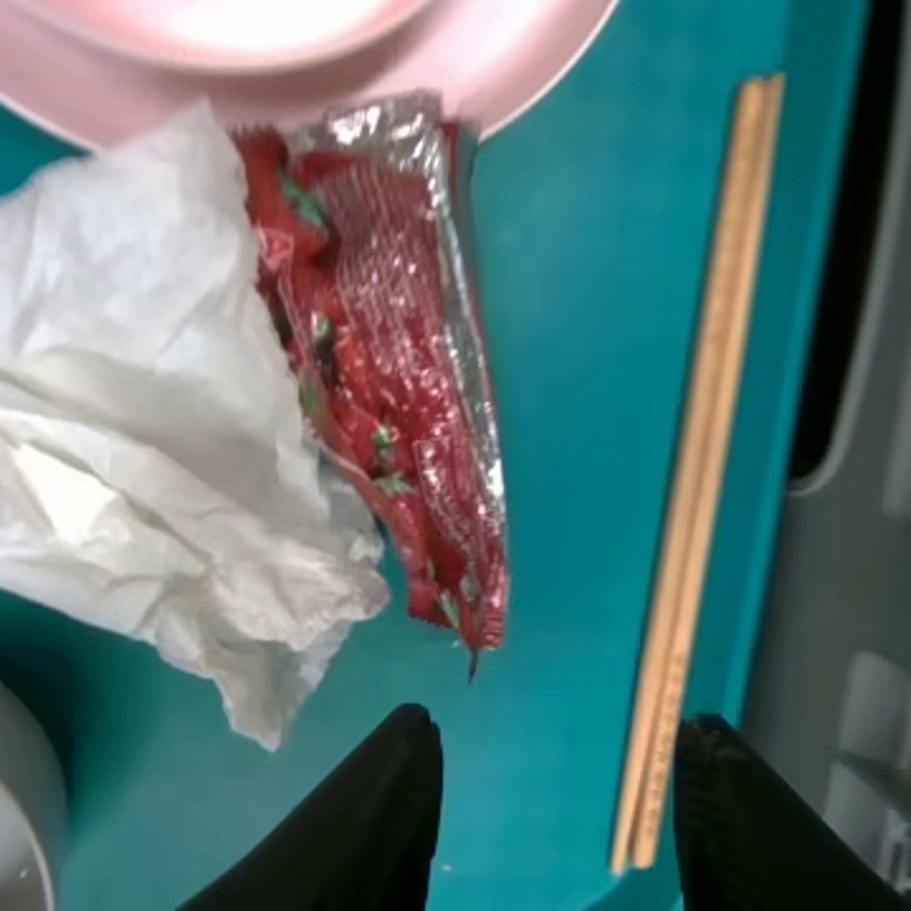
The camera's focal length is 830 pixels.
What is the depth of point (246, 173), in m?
0.165
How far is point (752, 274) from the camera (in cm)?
23.6
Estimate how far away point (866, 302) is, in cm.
21.8
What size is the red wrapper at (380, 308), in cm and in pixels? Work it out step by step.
Real size ~ 13.1 cm
Endpoints: (350, 113), (429, 620)
Apparent size = sqrt((429 - 350)**2 + (620 - 113)**2) = 513 px
